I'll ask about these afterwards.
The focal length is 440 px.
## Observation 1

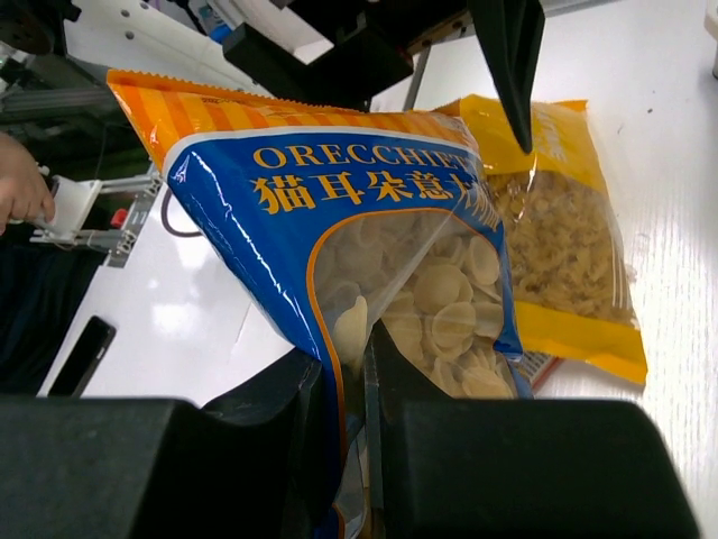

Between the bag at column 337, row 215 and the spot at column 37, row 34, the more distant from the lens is the spot at column 37, row 34.
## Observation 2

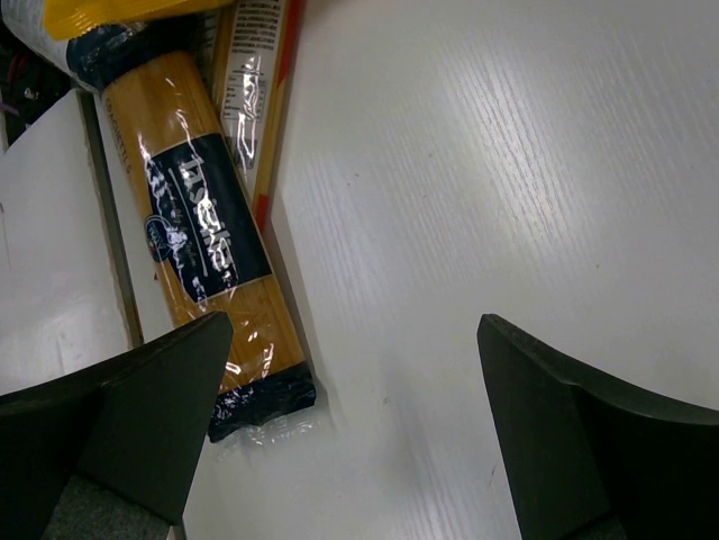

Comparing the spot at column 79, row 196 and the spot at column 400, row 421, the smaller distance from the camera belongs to the spot at column 400, row 421.
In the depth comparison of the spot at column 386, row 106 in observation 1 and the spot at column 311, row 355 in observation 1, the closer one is the spot at column 311, row 355 in observation 1.
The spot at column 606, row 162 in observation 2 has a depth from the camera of 225 millimetres.
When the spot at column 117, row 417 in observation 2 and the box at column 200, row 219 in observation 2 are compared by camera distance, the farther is the box at column 200, row 219 in observation 2.
